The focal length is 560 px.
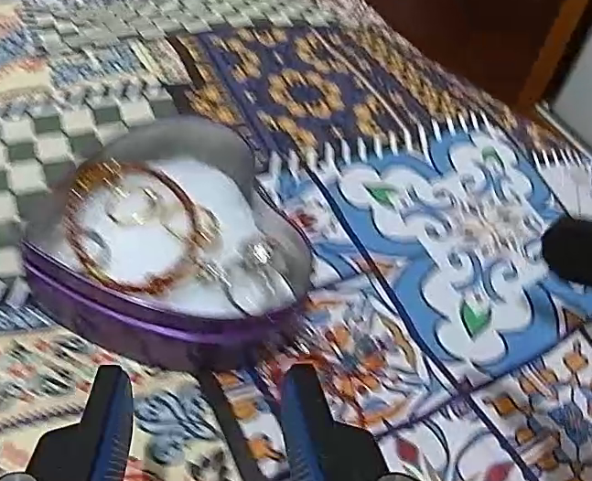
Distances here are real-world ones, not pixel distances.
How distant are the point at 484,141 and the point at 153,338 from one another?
0.22 m

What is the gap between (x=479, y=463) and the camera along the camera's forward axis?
17.5 centimetres

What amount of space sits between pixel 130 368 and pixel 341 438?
110 mm

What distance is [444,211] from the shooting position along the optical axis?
0.27m

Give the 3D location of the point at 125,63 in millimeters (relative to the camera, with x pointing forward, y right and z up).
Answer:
(285, -90, 97)

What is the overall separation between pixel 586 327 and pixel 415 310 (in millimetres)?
79

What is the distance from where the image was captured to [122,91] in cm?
26.9

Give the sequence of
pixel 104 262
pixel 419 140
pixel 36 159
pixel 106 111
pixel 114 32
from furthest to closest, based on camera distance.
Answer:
pixel 114 32 > pixel 419 140 > pixel 106 111 > pixel 36 159 > pixel 104 262

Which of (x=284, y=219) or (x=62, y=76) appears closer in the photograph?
(x=284, y=219)

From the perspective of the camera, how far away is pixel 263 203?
209mm

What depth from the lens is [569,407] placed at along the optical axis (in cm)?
19.5

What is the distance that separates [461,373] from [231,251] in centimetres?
9.9

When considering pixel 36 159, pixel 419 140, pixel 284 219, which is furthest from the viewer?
pixel 419 140

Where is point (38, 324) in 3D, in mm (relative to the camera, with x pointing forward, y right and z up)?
(183, -90, -30)

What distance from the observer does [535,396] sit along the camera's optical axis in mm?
197

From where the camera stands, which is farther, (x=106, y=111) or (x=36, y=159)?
(x=106, y=111)

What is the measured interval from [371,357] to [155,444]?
0.283ft

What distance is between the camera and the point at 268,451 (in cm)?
17.2

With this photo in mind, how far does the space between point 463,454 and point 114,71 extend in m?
0.24

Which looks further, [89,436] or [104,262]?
[104,262]

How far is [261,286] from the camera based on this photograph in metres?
0.18

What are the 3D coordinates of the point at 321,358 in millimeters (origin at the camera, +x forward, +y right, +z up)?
(203, 10, -43)

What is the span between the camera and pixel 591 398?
7.78 inches
